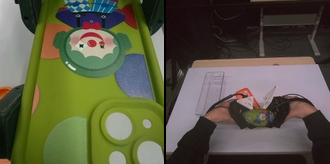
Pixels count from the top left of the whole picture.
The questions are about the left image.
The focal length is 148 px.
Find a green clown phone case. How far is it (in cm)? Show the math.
Location: (87, 102)
Endpoints: (25, 82), (163, 82)
Size in the image = 163 - 25 = 138 px
Physical size ≈ 6.2 cm
Depth = focal length * physical size / size in the image = 148 * 6.2 / 138 = 6.6 cm
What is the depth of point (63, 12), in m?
0.089
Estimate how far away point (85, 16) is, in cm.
8.7
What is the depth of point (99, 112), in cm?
6.0
